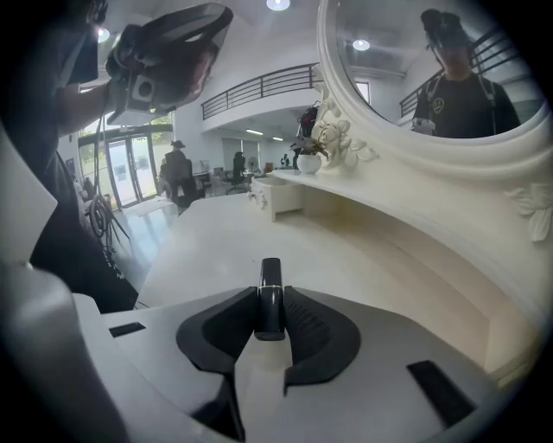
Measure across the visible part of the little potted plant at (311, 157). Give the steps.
Actual size ≈ 6.1 cm
Edges: (301, 149), (321, 165)
Apparent size = √((321 - 301)² + (165 - 149)²) = 26 px
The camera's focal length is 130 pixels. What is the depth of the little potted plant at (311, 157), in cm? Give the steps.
Depth = focal length · actual size / apparent size = 130 · 6.1 / 26 = 30.5 cm
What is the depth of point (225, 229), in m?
0.26
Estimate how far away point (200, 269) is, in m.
0.16
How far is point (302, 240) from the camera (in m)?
0.22
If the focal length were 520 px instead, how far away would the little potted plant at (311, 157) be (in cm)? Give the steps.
Depth = focal length · actual size / apparent size = 520 · 6.1 / 26 = 122.0 cm
